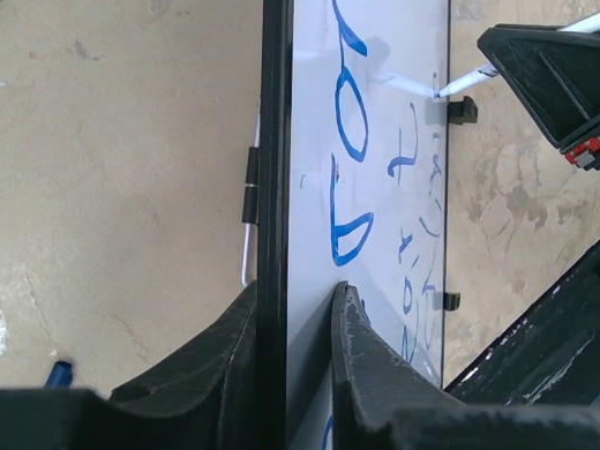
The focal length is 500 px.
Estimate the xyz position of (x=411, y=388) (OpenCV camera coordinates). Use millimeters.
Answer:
(17, 25, 76)

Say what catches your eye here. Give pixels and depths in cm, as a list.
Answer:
- board [383,35]: 18.4 cm

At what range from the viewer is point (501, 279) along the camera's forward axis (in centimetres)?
42.5

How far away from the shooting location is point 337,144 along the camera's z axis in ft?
0.457

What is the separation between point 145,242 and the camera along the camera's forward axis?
1.117ft

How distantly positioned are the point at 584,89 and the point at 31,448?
0.302 metres

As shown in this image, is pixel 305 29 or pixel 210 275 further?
pixel 210 275

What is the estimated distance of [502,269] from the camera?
0.425m

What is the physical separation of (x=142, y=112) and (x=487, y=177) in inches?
11.05

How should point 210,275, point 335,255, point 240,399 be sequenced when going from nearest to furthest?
point 240,399 < point 335,255 < point 210,275

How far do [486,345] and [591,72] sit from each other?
0.251 metres

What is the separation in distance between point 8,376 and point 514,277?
15.40 inches

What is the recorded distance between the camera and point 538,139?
1.406 ft

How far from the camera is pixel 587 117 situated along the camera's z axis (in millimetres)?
262

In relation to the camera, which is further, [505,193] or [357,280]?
[505,193]

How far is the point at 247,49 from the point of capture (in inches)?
13.83

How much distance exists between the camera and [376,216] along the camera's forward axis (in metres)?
0.178

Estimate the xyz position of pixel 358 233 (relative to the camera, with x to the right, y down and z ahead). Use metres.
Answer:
(0.019, 0.003, 0.157)
